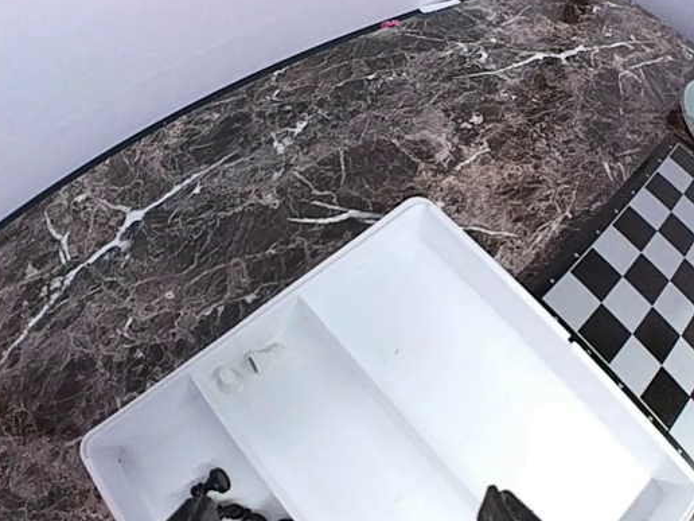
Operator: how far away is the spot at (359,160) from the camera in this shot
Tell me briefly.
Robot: Roughly 14.7 inches from the viewpoint.
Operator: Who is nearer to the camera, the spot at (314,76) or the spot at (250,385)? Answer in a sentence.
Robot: The spot at (250,385) is in front.
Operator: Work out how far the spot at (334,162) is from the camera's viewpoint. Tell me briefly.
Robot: Somewhere near 14.7 inches.
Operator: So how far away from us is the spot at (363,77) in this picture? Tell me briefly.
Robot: Somewhere near 16.8 inches.
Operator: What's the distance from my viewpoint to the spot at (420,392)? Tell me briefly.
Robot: 10.8 inches, roughly.
